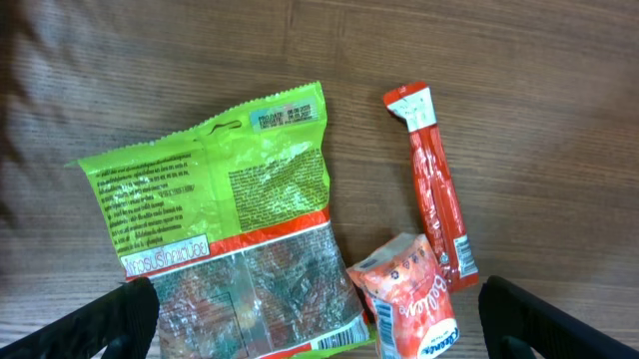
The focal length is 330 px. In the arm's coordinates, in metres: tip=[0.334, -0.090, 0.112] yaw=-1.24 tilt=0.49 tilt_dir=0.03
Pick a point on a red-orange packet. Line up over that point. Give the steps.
Red-orange packet: at (406, 100)
Where the gripper would land: (292, 239)
Offset right in the picture ≈ 0.076 m
Offset up in the picture ≈ 0.090 m
Picture right, in the arm's axes = (cos(yaw), sin(yaw)) = (cos(-1.24), sin(-1.24)) = (0.325, -0.946)
Picture up, in the arm's axes = (-sin(yaw), cos(yaw)) = (0.946, 0.325)
Move = offset right × picture right + offset up × picture up = 0.076 × (0.325, -0.946) + 0.090 × (0.946, 0.325) = (0.110, -0.043) m
Target = tip + move = (0.334, -0.090) + (0.110, -0.043) = (0.444, -0.133) m
Distance to move = √(0.110² + (-0.043)²) = 0.118 m
Already lined up (within 0.02 m)? 0.118 ≥ 0.02, so no
